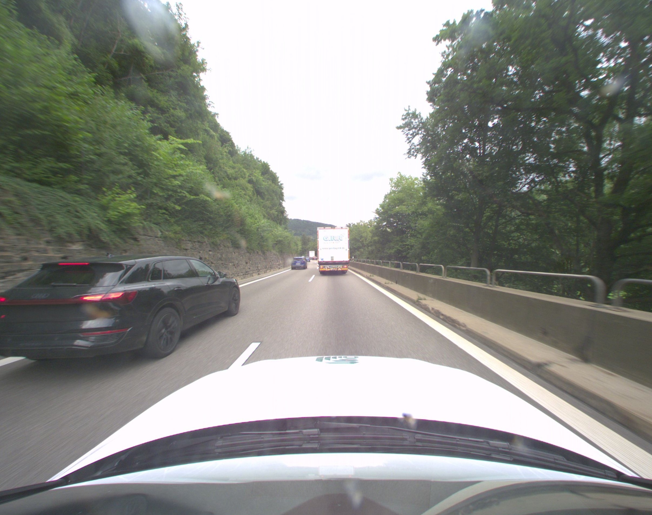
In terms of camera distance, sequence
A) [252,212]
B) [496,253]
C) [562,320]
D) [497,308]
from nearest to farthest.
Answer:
[562,320], [497,308], [496,253], [252,212]

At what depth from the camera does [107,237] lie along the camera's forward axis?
7.52 m

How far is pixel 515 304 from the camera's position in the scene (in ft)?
15.4

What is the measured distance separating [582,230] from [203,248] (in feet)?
74.7

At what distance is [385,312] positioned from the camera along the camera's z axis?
707 cm

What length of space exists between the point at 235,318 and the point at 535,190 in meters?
23.7

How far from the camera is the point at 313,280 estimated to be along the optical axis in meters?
18.0

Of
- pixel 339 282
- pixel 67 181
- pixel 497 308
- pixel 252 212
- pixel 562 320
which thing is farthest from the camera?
pixel 252 212

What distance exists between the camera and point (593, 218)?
11598 millimetres

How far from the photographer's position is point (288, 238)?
43083mm

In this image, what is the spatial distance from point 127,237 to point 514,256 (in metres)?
25.0

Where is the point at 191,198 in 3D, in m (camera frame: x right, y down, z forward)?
(-6.04, -2.59, 11.95)

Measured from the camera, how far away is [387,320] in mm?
6222

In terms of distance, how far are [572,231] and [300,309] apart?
792 inches

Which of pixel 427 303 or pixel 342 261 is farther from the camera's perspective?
pixel 342 261

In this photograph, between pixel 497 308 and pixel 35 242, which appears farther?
pixel 35 242

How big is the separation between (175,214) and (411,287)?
427 inches

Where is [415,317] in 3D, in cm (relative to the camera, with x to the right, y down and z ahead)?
(222, 146, 644)

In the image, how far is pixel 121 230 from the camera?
8.37 meters

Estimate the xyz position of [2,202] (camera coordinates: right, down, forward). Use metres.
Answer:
(-6.53, -1.09, 5.50)

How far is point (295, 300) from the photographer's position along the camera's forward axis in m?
9.48

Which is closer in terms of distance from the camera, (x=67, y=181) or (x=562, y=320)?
(x=562, y=320)

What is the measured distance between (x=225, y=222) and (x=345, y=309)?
1236 centimetres
